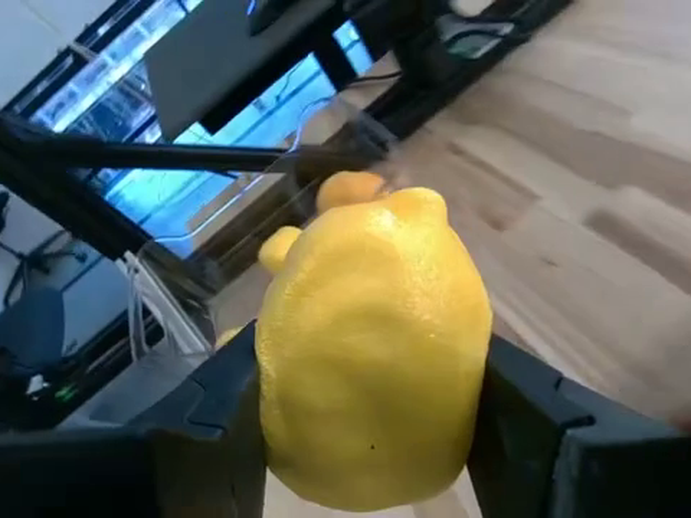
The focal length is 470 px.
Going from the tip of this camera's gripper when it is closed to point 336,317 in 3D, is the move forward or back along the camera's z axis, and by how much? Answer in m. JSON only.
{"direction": "back", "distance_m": 0.027}

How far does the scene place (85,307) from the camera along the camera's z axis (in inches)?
98.70

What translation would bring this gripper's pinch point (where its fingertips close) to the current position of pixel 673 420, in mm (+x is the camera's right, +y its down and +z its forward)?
(166, 66, 141)

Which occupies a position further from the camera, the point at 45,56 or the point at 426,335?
the point at 45,56

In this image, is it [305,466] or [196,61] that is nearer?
[305,466]

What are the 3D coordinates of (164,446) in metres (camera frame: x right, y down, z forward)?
(-0.017, 0.018, 0.044)

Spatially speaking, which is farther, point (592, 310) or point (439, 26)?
point (439, 26)

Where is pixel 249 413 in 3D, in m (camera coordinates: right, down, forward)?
(-0.015, 0.024, 0.073)

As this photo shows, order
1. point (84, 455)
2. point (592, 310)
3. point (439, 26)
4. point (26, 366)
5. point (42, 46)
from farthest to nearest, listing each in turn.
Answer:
point (42, 46) > point (26, 366) > point (439, 26) > point (592, 310) > point (84, 455)

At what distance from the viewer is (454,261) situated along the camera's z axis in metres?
0.089

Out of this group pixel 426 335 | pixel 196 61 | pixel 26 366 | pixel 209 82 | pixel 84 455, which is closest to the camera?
pixel 84 455

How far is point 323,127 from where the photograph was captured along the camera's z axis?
614mm

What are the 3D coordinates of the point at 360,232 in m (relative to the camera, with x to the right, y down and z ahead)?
(0.003, -0.005, 0.087)

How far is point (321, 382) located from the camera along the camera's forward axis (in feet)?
0.274

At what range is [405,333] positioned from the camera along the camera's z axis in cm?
8.2

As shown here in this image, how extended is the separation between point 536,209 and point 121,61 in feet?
9.582

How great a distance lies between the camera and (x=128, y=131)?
286.5cm

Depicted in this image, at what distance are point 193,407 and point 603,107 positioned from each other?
43.4 centimetres

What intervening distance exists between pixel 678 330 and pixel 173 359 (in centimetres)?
41.7

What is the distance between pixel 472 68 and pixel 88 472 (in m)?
0.531

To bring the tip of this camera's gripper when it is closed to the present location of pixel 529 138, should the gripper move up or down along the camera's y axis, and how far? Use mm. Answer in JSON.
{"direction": "up", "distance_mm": 126}

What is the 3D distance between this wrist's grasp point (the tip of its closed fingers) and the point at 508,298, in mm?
256

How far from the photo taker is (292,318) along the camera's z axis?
0.278ft

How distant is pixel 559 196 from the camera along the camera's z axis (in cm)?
36.9

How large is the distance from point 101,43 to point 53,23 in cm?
23.8

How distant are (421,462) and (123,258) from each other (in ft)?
1.446

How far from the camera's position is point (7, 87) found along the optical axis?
8.065 ft
